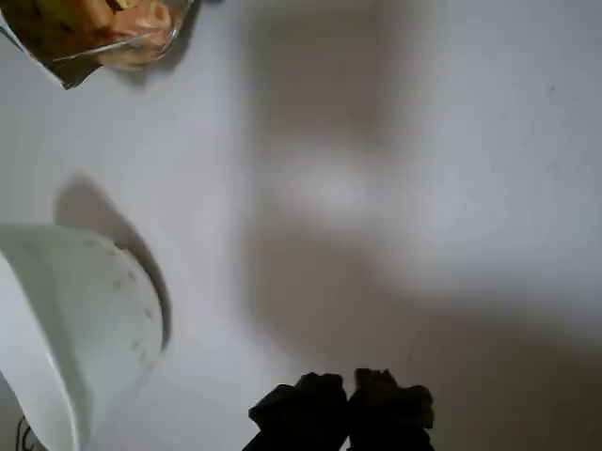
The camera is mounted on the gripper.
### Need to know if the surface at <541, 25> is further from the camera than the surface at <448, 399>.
no

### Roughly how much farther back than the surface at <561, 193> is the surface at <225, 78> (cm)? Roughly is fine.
around 5 cm

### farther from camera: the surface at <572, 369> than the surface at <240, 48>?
no

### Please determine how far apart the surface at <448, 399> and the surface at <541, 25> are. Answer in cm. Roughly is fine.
around 11 cm

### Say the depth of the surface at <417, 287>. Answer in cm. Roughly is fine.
around 15 cm

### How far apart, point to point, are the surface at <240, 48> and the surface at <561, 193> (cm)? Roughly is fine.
around 11 cm

